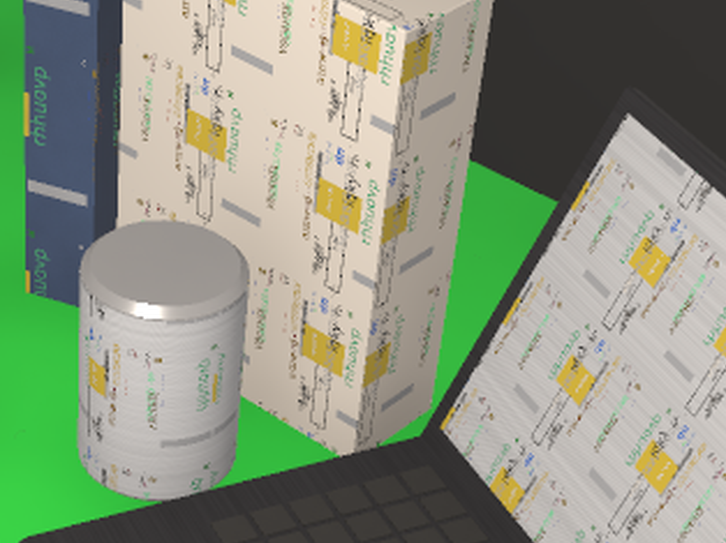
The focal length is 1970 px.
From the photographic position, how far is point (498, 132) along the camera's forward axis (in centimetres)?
123.2

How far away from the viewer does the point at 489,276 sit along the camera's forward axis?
42.01 inches

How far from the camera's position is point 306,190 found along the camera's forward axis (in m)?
0.872

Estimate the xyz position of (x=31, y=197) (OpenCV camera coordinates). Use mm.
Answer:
(-165, -37, 979)

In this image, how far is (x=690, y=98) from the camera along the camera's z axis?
3.716 ft

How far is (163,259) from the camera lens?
0.857m

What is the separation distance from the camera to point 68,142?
0.954 meters

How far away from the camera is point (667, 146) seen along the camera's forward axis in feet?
2.773

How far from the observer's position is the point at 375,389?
2.991ft

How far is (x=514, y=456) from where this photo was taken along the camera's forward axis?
2.895ft
